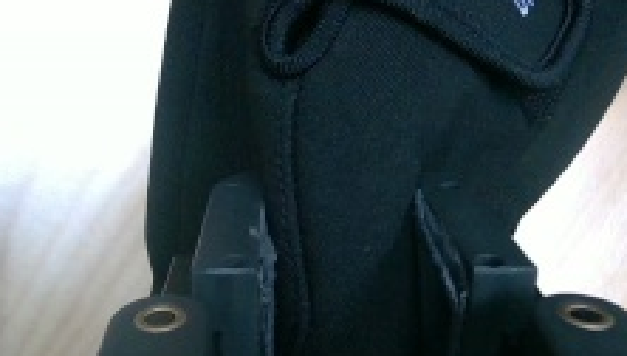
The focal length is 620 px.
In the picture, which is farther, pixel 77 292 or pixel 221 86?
pixel 77 292

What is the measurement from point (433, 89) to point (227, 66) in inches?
1.36

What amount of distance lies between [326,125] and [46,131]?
7.47 inches

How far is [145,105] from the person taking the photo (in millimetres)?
263

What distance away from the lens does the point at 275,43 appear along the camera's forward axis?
0.315ft

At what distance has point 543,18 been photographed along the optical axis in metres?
0.109

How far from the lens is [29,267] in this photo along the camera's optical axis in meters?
0.234

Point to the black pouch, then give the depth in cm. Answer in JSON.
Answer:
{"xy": [402, 66], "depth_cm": 10.0}

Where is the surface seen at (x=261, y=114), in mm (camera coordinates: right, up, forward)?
(-8, 10, 97)

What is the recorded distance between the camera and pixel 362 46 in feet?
0.320

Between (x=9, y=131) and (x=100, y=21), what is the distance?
0.061 m

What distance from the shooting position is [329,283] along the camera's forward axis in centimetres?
9.4

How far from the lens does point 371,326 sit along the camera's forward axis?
0.094 meters

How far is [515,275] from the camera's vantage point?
79mm

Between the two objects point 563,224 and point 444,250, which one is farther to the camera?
point 563,224

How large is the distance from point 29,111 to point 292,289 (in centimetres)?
19.8

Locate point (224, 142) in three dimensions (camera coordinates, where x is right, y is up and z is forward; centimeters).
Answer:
(-1.6, 0.6, 10.7)

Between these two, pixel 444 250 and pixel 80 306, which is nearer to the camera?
pixel 444 250
